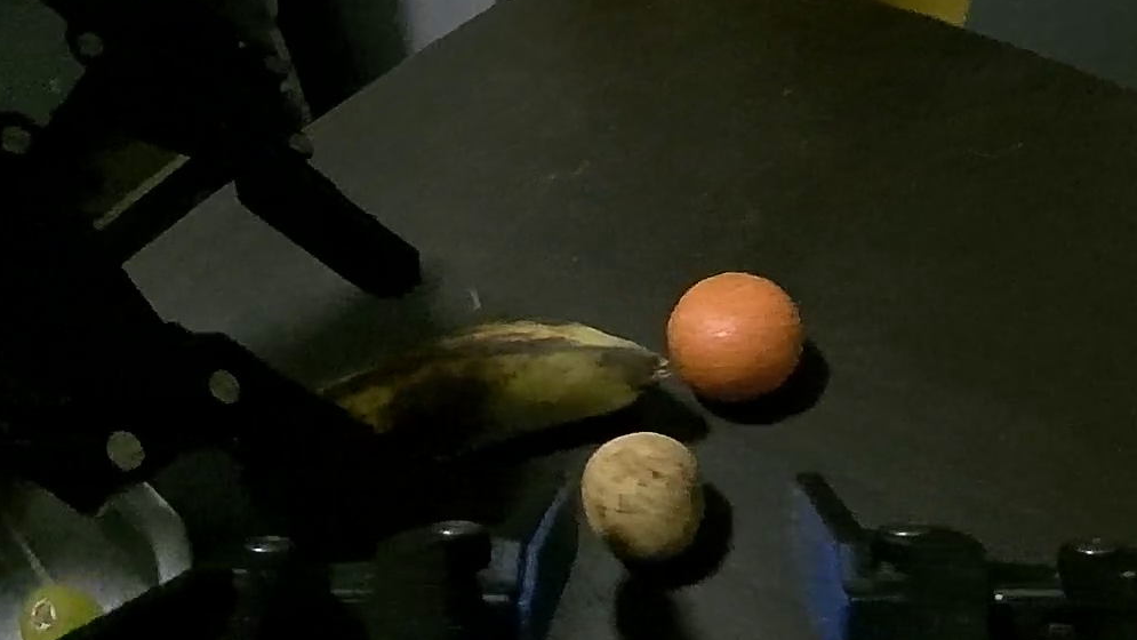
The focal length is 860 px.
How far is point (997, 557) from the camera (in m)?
0.184
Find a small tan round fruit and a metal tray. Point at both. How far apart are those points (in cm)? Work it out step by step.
Small tan round fruit: pixel (643, 496), depth ≈ 17.7 cm
Metal tray: pixel (146, 530), depth ≈ 18.6 cm
Difference across the image ≈ 13.3 cm
Depth difference = 18.6 − 17.7 = 0.9 cm
Distance = √(difference across the image² + depth difference²) = √(13.3² + 0.9²) = 13.3 cm
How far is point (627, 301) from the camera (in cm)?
25.0
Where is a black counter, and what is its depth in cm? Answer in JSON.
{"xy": [1015, 188], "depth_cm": 27.0}
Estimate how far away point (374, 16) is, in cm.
109.2
